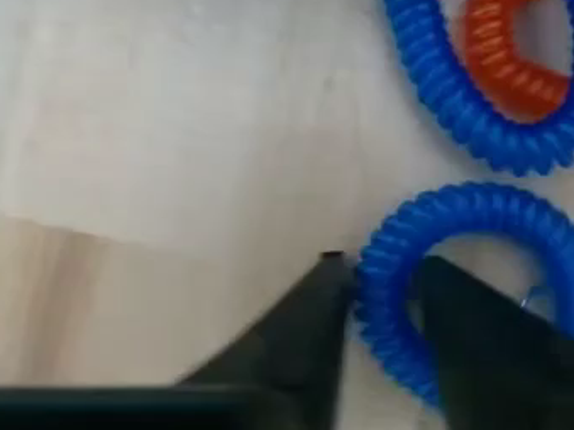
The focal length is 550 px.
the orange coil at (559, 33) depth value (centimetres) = 9.0
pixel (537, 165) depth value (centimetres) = 8.4
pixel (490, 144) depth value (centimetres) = 8.5
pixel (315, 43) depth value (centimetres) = 9.4
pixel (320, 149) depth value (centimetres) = 9.6
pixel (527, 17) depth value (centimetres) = 9.1
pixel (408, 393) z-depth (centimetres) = 9.5
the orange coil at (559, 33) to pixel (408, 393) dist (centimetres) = 6.8
